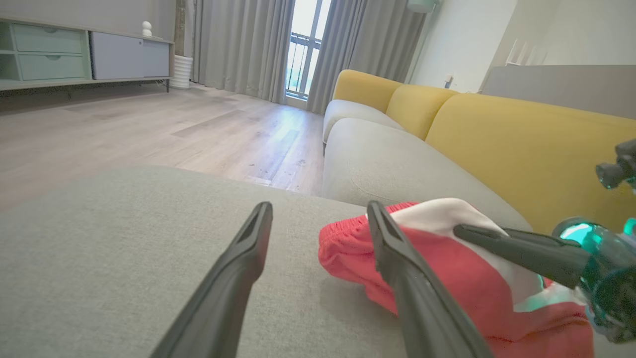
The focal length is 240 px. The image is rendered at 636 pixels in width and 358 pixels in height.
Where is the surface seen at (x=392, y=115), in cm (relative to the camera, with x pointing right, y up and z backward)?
(73.6, 73.4, -237.8)

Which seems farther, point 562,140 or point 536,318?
point 562,140

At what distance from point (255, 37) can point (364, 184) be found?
3407 millimetres

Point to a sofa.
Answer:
[522,148]

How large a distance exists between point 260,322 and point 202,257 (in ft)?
0.296

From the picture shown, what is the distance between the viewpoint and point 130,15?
214.8 cm

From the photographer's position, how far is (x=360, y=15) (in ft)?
10.067

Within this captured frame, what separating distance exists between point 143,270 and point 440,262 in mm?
254

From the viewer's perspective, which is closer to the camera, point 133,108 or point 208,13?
point 133,108

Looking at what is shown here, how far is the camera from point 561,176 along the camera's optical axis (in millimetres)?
661

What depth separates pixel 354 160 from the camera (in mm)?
772

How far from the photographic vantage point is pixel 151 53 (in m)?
2.112

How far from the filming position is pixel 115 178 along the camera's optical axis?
0.349 metres

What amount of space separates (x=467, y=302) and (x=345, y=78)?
9.101 feet

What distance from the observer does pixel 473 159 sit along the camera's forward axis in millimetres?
1060

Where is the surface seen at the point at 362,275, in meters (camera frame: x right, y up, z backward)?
(0.038, -0.073, -0.206)

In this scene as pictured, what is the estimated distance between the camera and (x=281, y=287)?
226 millimetres

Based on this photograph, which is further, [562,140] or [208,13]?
[208,13]
